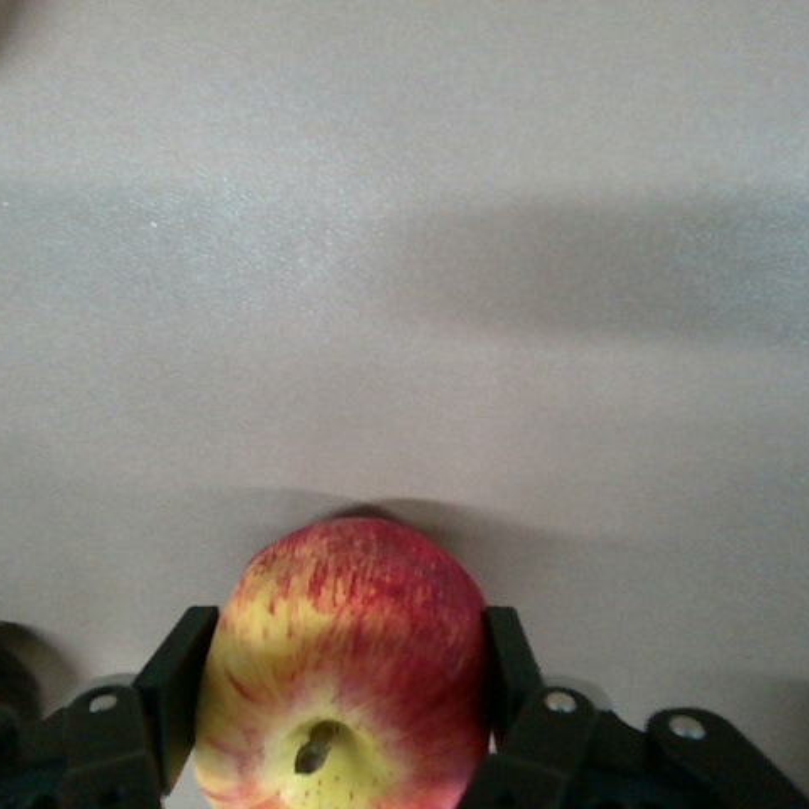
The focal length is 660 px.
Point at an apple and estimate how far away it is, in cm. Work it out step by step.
Pixel: (342, 690)
Edges: (206, 663), (484, 663)
Size in pixels = 484 - 206 = 278 px
Actual size: about 5.7 cm
Depth = focal length * actual size / size in pixels = 660 * 5.7 / 278 = 13.5 cm
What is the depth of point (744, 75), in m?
0.142
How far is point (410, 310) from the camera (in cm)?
16.6
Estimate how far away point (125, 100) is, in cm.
16.4
